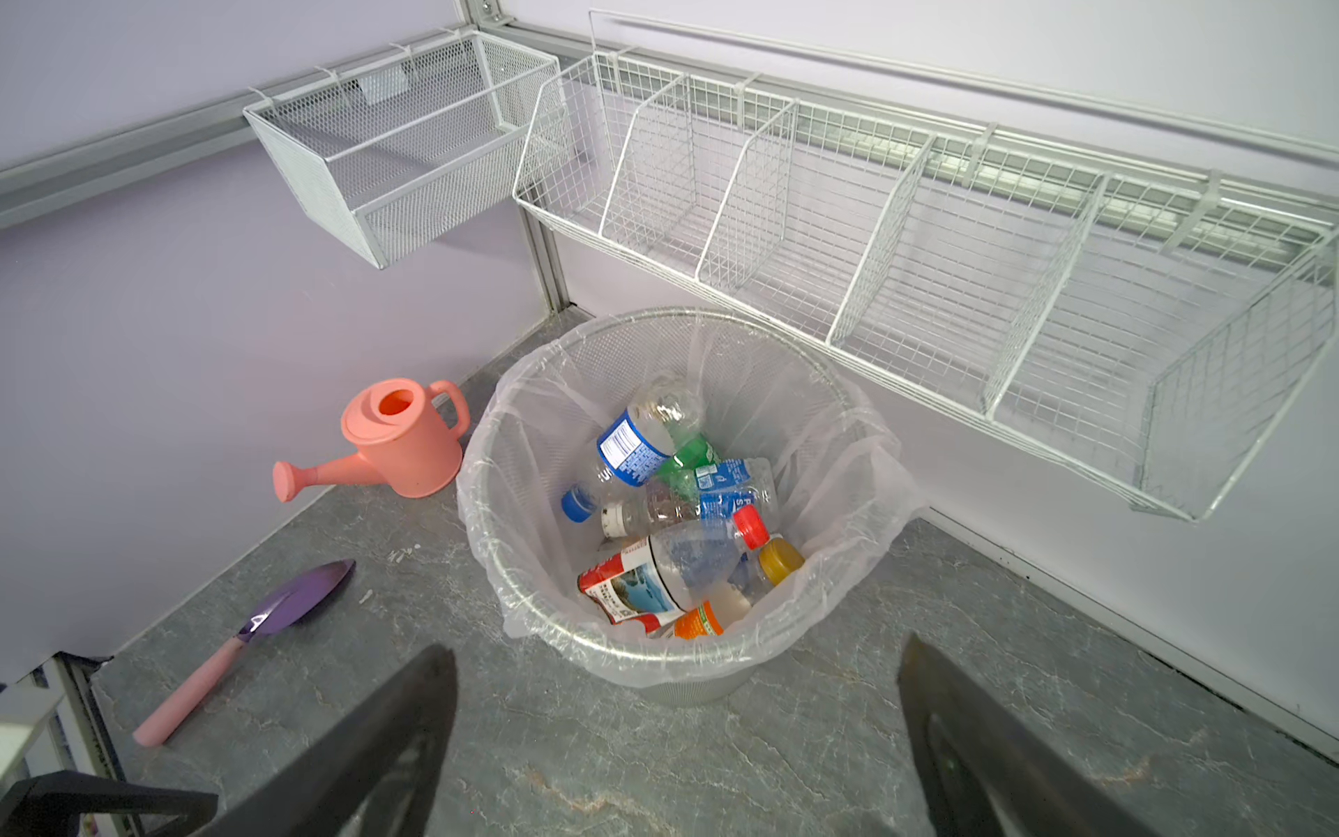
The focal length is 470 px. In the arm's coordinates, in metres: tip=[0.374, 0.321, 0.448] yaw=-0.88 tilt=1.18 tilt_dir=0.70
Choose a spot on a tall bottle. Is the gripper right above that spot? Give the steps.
Tall bottle: at (657, 425)
Where the gripper would land: (689, 800)
Offset right in the picture: about -0.018 m
Offset up in the picture: about 0.228 m
Picture right, in the arm's axes = (cos(yaw), sin(yaw)) = (cos(-0.88), sin(-0.88)) = (0.637, -0.771)
Picture up, in the arm's axes = (-sin(yaw), cos(yaw)) = (0.771, 0.637)
Move = offset right * picture right + offset up * picture up = -0.018 * (0.637, -0.771) + 0.228 * (0.771, 0.637) = (0.164, 0.159) m
Target = tip + move = (0.374, 0.321) + (0.164, 0.159) = (0.538, 0.480) m
Length of the move = sqrt(0.164^2 + 0.159^2) = 0.228 m
Lined up (within 0.02 m)? 0.228 >= 0.02, so no
